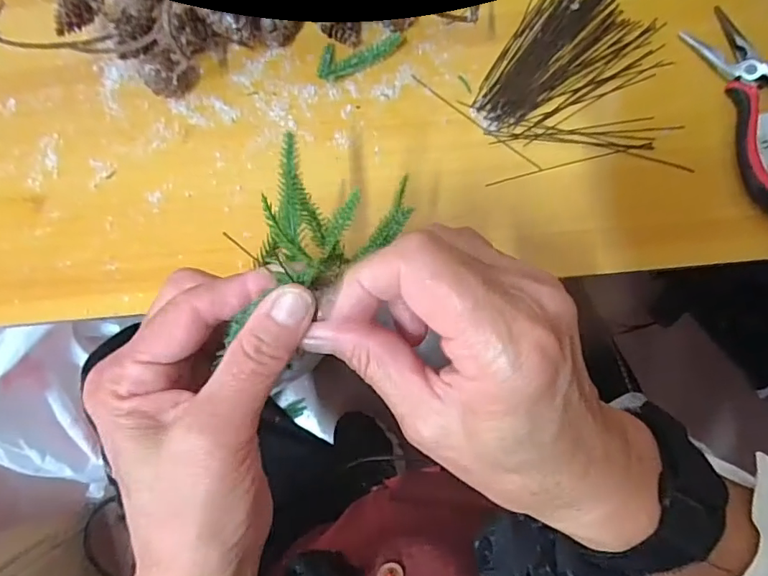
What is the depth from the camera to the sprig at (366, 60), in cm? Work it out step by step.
Edge pixels: (320, 57), (403, 43)
Physical size across the view ≈ 5.3 cm
Apparent size = √((403 − 320)² + (57 − 43)²) = 84 px
Focal length ≈ 510 px
Depth = focal length × physical size / apparent size = 510 × 5.3 / 84 = 32.2 cm
